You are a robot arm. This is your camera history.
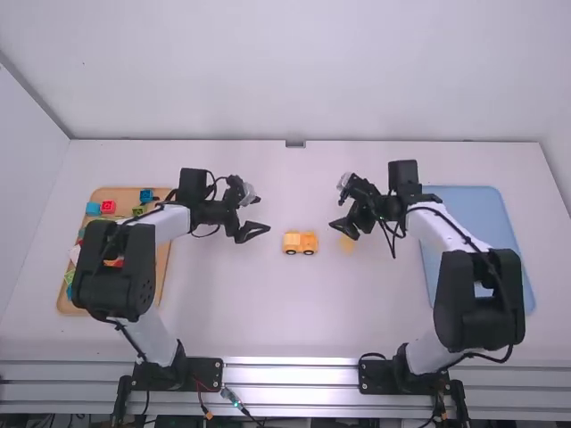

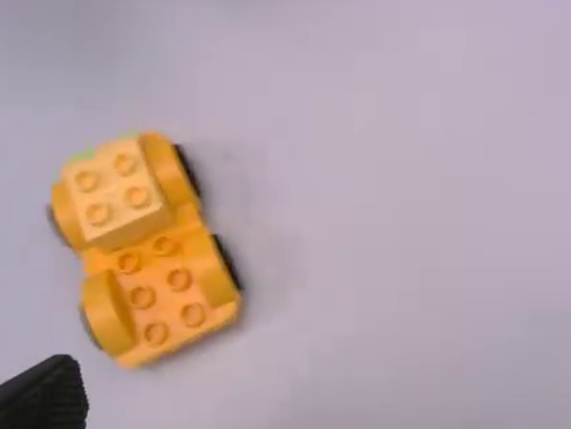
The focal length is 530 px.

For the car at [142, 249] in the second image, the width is 5.4 centimetres.
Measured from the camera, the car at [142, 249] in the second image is 22.0 centimetres away.
